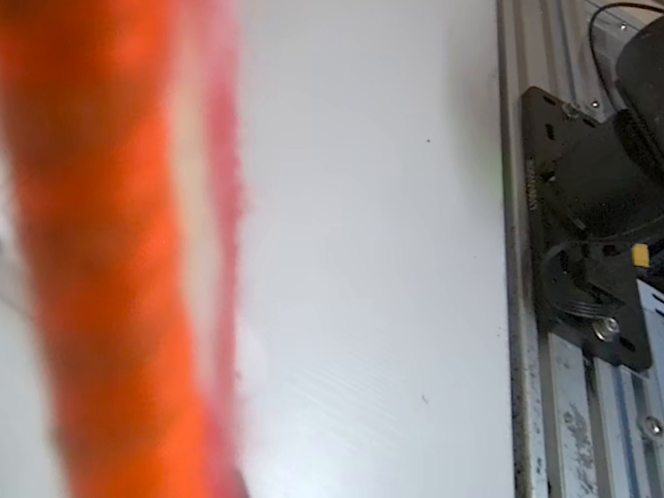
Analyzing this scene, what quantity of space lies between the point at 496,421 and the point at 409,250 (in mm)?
89

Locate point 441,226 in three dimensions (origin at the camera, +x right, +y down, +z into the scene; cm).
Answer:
(6.0, -1.6, 41.4)

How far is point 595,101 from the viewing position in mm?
580

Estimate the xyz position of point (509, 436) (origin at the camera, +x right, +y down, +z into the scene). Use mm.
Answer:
(81, 82, 367)

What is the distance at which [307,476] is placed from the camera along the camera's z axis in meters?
0.296

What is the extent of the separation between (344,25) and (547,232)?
18.2cm

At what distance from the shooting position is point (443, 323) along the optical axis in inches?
14.87

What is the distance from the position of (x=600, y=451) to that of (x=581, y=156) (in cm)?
15.8

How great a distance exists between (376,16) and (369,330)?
0.243m

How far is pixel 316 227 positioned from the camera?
0.362 m

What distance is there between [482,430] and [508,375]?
1.55 inches

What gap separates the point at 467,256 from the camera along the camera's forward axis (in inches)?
16.28

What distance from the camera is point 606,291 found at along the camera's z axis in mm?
435

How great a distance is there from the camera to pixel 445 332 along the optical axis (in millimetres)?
377

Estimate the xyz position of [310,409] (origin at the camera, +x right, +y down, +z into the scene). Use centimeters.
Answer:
(-1.3, 6.5, 31.0)

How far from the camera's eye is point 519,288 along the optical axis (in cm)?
42.1

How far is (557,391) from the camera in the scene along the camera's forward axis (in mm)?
398
